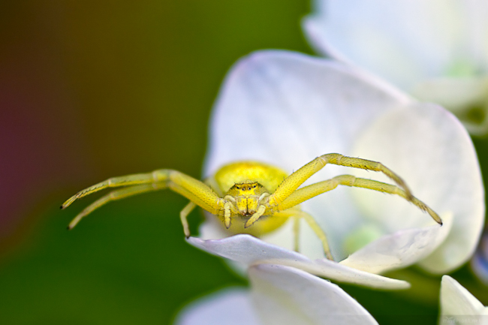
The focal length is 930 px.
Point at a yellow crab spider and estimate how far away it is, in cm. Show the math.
Location: (250, 192)
Endpoints: (61, 207), (424, 204)
Size in pixels = √((424 - 61)² + (207 - 204)²) = 363 px
Actual size ≈ 1.9 cm
Depth = focal length × actual size / size in pixels = 930 × 1.9 / 363 = 4.9 cm
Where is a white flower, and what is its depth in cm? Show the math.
Location: (348, 125)
Endpoints: (220, 96), (477, 240)
Size in pixels = √((477 - 220)² + (240 - 96)²) = 295 px
Actual size ≈ 1.7 cm
Depth = focal length × actual size / size in pixels = 930 × 1.7 / 295 = 5.4 cm
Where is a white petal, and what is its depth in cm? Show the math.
Location: (293, 259)
Endpoints: (187, 239), (408, 286)
Size in pixels = √((408 - 187)² + (286 - 239)²) = 226 px
Actual size ≈ 1.1 cm
Depth = focal length × actual size / size in pixels = 930 × 1.1 / 226 = 4.5 cm
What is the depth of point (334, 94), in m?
0.054
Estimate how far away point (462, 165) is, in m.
0.049
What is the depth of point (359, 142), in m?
0.054
